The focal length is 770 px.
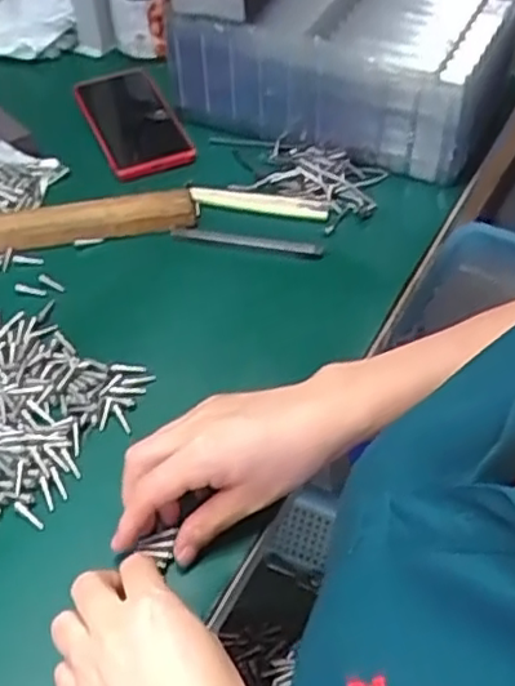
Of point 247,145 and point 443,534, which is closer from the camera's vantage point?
point 443,534

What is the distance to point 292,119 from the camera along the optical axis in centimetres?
70.0

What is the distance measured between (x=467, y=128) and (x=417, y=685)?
49.7 cm

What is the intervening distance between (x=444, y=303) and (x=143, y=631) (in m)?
0.687

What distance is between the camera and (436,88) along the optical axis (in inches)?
24.09

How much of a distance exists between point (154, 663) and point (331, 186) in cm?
44.4

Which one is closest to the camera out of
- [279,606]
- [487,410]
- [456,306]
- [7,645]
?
[487,410]

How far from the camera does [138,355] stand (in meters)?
0.551

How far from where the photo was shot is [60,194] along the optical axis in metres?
0.680

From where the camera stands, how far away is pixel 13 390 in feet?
1.705

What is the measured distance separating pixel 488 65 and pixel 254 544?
410 mm

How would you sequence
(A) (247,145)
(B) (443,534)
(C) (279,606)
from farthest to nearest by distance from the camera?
(A) (247,145) > (C) (279,606) > (B) (443,534)

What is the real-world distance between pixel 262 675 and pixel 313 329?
0.805 feet

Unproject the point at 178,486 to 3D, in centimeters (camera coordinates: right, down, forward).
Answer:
(-4.3, 7.8, 41.5)

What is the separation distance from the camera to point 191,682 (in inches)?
13.16

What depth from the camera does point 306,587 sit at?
0.573 m

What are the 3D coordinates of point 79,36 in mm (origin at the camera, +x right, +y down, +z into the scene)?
(-192, -330, 845)

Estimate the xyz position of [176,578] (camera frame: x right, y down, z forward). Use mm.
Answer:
(-47, 135, 438)

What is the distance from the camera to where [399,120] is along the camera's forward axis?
2.113 ft

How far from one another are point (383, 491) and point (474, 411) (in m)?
0.048

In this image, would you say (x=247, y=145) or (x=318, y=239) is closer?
(x=318, y=239)

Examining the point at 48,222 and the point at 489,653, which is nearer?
the point at 489,653

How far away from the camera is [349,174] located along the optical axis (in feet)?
2.221
